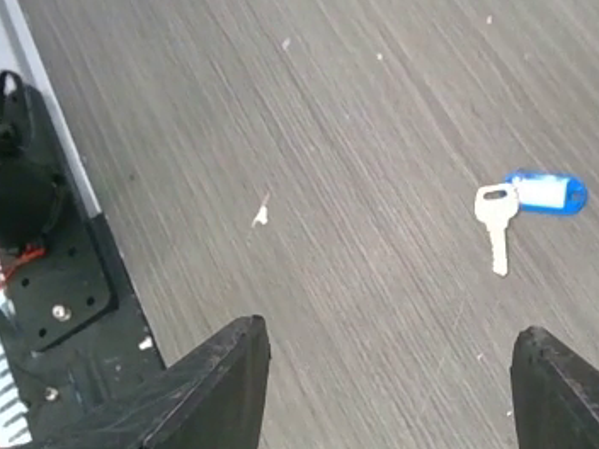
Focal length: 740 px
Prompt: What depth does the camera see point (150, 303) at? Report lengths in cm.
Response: 49.1 cm.

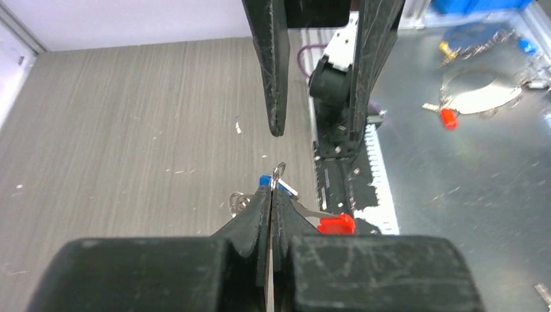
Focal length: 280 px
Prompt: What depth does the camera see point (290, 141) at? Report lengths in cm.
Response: 56.9 cm.

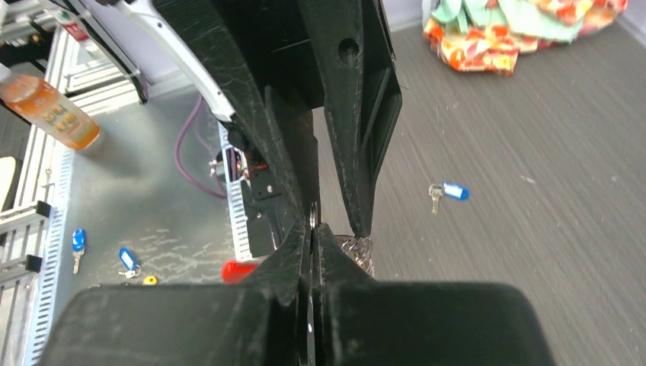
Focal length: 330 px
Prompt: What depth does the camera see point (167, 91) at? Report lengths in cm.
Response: 77.1 cm.

